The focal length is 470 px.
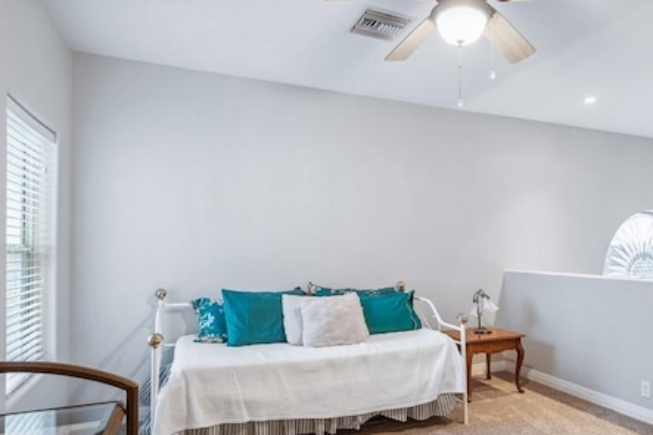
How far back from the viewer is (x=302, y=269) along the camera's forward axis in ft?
13.3

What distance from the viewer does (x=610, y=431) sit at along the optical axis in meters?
2.88

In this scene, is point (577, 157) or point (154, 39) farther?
point (577, 157)

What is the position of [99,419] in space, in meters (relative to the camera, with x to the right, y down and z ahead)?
(-0.66, 0.60, 1.43)

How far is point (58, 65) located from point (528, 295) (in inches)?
165

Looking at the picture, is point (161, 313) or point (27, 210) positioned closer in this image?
point (27, 210)

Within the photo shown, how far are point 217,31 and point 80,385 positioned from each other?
8.74 ft

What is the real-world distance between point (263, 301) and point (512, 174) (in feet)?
9.70

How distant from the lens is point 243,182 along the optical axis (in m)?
3.98

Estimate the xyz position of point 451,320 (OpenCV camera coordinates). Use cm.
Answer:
(124, 102, 446)

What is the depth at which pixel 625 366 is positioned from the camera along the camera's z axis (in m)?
3.24

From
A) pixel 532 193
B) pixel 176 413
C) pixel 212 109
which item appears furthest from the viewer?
pixel 532 193

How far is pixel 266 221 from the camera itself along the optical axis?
4.01 meters

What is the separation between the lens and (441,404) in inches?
126

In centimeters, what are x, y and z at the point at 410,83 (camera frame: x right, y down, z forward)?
(72, -113, 400)

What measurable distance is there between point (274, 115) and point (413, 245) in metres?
1.71

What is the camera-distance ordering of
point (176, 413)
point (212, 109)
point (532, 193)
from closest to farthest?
point (176, 413) < point (212, 109) < point (532, 193)

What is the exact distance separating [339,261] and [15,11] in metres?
2.68

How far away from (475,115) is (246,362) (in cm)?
334

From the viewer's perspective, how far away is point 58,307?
10.7ft

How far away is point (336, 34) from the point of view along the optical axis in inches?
125

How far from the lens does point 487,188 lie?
15.4 feet

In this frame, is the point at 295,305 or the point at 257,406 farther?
the point at 295,305
